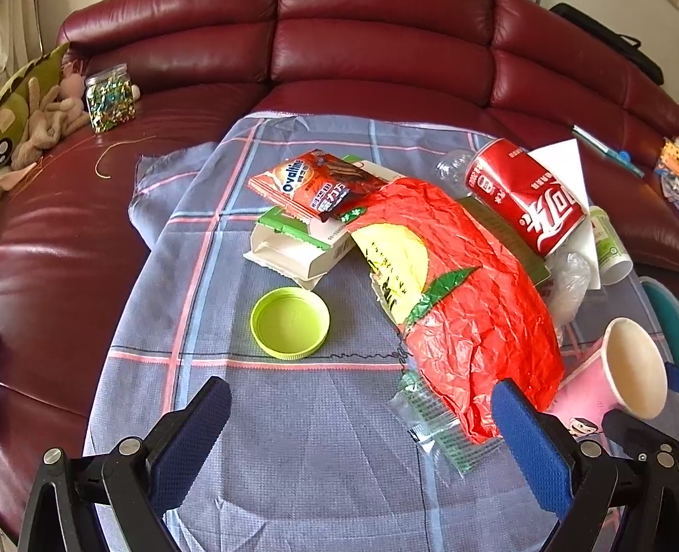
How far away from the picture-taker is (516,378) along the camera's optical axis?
138 mm

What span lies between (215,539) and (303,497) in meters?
0.064

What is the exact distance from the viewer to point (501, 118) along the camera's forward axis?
0.816 meters

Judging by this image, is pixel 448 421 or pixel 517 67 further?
pixel 517 67

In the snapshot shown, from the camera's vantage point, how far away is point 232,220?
11.68 inches

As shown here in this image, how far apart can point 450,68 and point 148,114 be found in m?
0.861

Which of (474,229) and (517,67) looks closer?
(474,229)

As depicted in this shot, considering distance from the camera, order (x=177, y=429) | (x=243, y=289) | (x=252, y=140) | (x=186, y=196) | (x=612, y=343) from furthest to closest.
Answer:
1. (x=252, y=140)
2. (x=186, y=196)
3. (x=243, y=289)
4. (x=612, y=343)
5. (x=177, y=429)

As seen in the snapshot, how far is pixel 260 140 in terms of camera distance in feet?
1.316

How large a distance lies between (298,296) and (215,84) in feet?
2.777

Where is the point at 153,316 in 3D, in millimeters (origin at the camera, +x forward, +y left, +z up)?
(224, 151, -31)

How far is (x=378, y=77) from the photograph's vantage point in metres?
0.812

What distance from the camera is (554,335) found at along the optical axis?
14.5cm

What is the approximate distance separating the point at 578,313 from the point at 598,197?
1.804ft

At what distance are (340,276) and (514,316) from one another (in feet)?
0.481

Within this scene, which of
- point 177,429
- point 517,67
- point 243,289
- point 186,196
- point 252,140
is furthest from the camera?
point 517,67

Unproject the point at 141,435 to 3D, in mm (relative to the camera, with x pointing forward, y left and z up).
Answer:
(165, 137, -105)

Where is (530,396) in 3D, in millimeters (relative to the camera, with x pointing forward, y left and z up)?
(135, -99, -62)

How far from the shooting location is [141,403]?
0.179m

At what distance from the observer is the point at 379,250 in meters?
0.198

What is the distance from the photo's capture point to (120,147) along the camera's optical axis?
44.8 centimetres

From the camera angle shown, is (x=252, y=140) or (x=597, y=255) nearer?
(x=597, y=255)

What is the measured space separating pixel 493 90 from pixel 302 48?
0.629 metres
